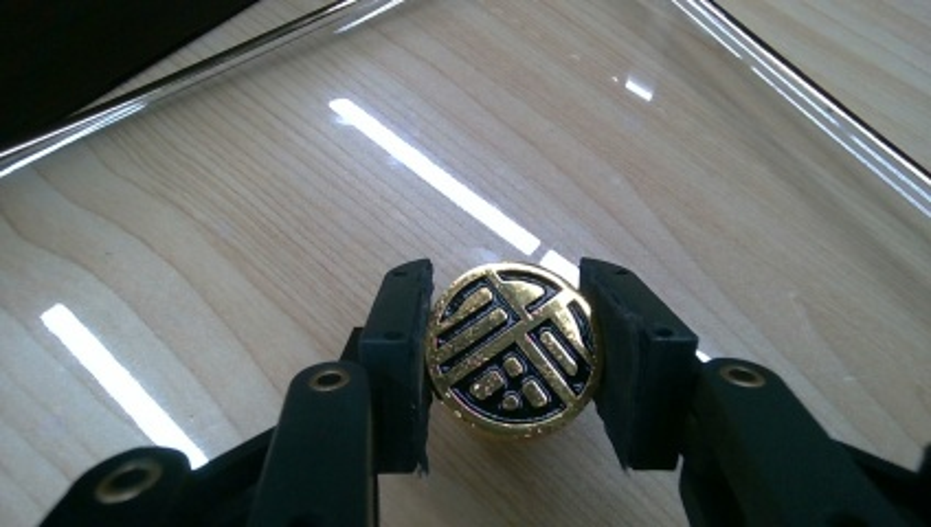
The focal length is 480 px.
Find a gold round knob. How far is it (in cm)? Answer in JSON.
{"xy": [512, 350], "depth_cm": 8.4}
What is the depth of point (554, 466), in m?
0.114
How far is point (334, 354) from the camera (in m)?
0.121
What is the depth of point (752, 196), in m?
0.146
